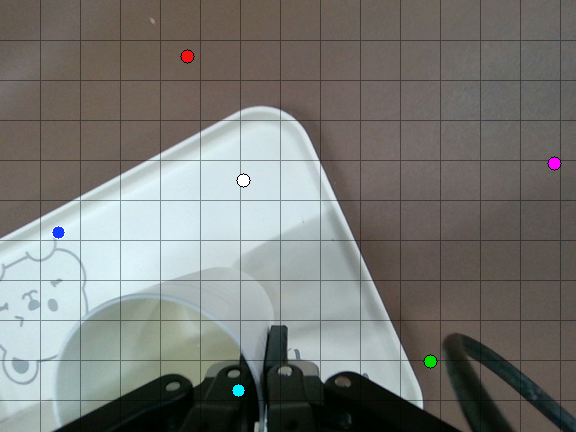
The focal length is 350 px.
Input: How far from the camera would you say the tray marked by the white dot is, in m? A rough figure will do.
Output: 0.22 m
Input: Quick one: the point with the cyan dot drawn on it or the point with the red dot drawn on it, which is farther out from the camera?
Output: The point with the red dot drawn on it
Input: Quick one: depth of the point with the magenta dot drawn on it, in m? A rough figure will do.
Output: 0.19 m
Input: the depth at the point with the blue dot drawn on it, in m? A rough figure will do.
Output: 0.25 m
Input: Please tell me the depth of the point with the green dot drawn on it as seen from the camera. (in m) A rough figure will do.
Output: 0.21 m
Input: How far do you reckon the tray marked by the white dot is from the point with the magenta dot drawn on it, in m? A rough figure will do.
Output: 0.18 m
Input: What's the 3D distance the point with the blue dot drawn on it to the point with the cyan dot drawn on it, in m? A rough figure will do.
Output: 0.21 m
